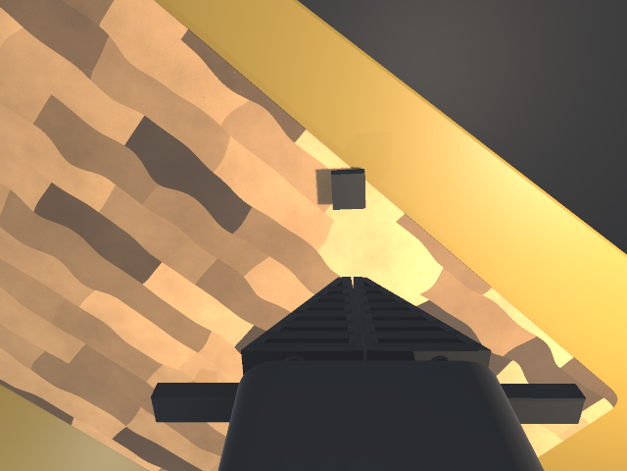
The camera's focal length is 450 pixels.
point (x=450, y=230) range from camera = 37 cm.
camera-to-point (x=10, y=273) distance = 41 cm.
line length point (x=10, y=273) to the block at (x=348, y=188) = 31 cm.
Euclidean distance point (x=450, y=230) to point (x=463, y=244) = 2 cm.
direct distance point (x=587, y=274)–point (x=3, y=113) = 49 cm.
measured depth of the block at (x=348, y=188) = 34 cm.
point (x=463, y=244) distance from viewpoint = 37 cm.
